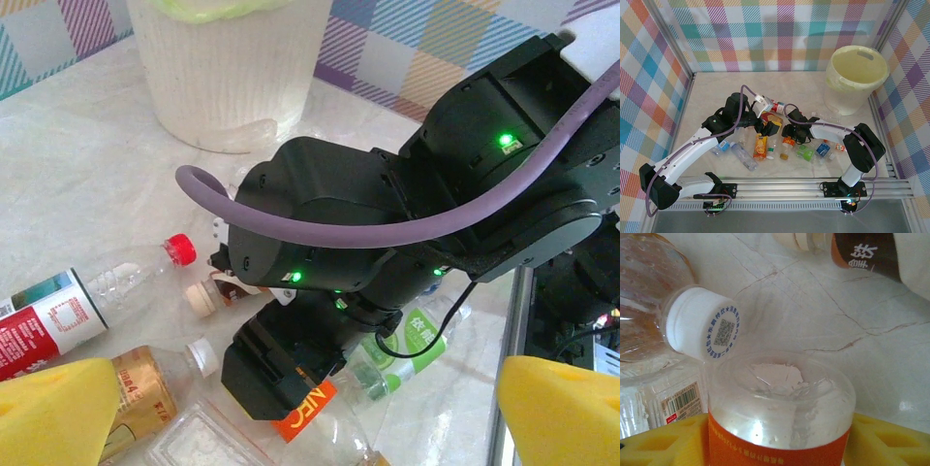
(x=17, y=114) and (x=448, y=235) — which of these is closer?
(x=448, y=235)

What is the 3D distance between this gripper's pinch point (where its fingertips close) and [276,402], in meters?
0.172

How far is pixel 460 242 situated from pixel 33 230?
16.83 inches

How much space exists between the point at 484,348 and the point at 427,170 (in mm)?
291

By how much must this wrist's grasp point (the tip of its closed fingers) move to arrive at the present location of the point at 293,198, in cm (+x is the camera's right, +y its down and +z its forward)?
(-0.5, -4.9, 5.5)

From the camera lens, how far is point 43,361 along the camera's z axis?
295 millimetres

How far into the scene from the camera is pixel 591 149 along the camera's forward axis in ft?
0.458

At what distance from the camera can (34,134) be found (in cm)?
48.3

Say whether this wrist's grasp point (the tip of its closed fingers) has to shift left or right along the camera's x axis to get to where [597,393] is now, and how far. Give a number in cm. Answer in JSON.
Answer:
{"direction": "right", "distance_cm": 5.4}

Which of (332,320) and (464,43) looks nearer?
(332,320)

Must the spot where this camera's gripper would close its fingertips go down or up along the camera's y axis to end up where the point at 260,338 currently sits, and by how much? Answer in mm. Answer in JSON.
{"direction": "down", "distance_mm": 34}

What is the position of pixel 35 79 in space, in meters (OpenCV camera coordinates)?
(-0.403, -0.230, 0.562)

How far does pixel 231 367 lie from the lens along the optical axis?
0.851 ft

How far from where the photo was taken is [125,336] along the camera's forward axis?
1.156 feet

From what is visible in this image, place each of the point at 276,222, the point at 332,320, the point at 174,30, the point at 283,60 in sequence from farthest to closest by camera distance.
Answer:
the point at 283,60 → the point at 174,30 → the point at 332,320 → the point at 276,222

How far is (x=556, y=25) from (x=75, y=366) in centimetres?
68.5

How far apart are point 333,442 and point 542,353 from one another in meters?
0.250

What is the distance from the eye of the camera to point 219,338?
365 millimetres

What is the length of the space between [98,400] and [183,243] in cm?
29.7

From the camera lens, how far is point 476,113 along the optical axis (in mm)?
167

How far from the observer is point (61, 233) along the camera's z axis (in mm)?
405

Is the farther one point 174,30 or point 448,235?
point 174,30

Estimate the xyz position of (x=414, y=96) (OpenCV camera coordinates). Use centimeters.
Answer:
(20.1, -25.0, 68.8)

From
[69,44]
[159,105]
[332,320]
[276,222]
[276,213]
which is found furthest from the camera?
[69,44]

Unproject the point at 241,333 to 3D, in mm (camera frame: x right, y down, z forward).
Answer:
(-42, 65, 251)

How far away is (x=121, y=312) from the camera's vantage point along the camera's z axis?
1.164 feet

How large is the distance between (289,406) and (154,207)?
29.6cm
